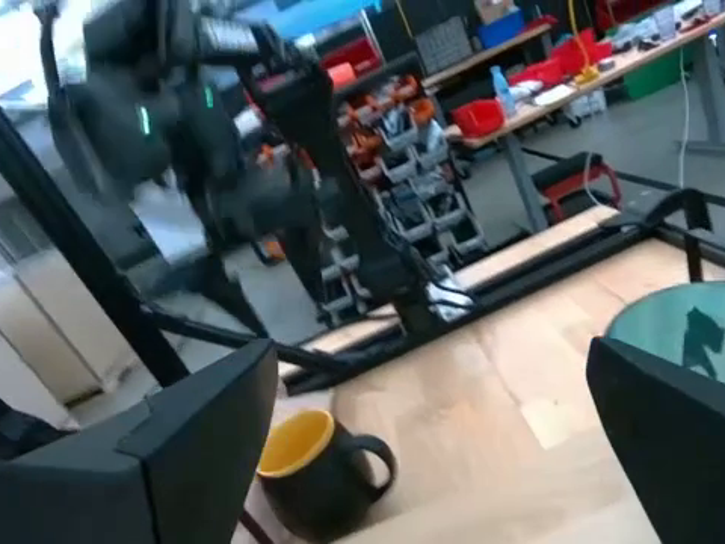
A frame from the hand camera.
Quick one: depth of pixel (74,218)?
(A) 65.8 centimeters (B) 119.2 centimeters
A
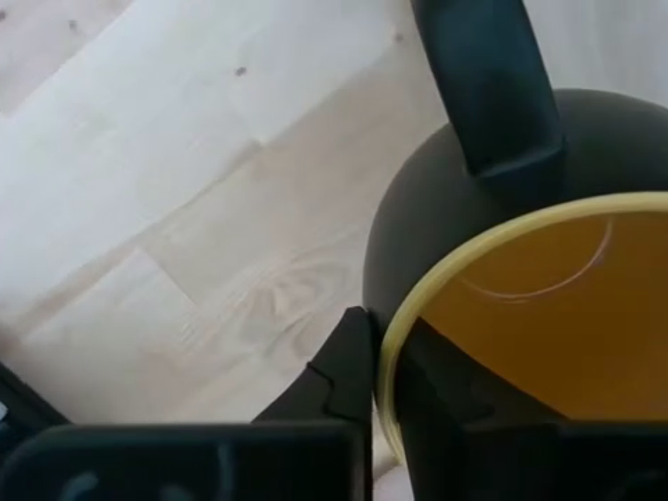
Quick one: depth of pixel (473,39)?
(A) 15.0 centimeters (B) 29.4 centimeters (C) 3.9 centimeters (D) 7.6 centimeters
D
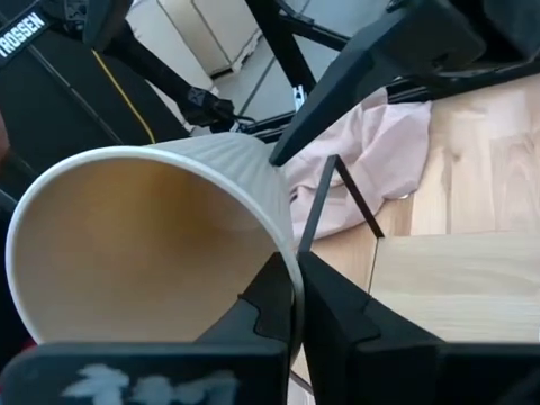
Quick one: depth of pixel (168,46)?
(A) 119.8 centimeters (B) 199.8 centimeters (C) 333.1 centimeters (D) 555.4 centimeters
C
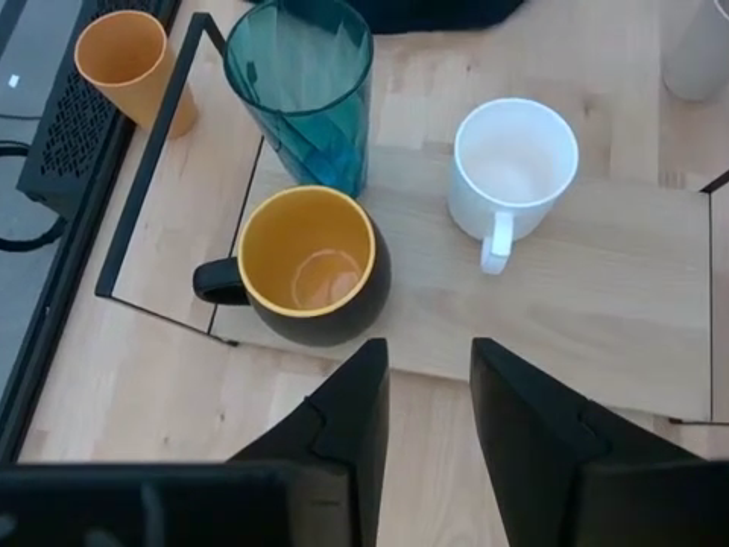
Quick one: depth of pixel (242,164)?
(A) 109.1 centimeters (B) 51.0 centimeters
B
